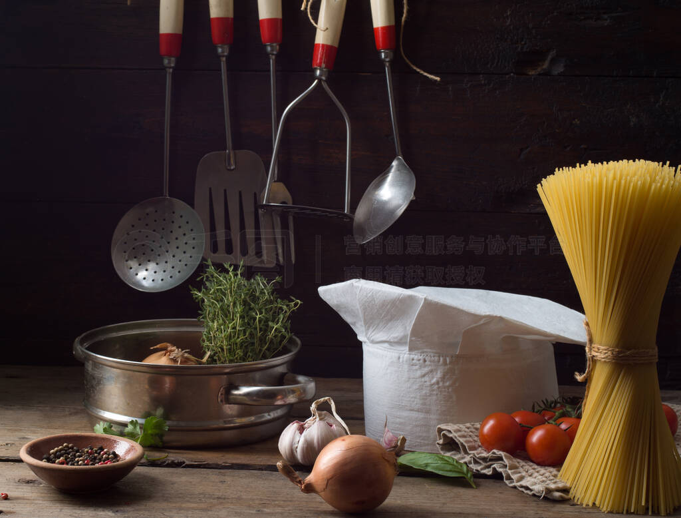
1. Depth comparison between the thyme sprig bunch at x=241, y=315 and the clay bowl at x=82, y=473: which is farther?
The thyme sprig bunch.
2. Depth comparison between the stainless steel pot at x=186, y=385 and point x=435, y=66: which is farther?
Point x=435, y=66.
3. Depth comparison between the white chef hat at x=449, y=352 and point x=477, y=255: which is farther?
Point x=477, y=255.
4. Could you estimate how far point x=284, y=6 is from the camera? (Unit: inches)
About 50.2 inches.
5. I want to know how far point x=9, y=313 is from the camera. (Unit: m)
About 1.347 meters.
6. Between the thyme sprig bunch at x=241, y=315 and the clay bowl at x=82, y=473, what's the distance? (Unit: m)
About 0.250 meters.
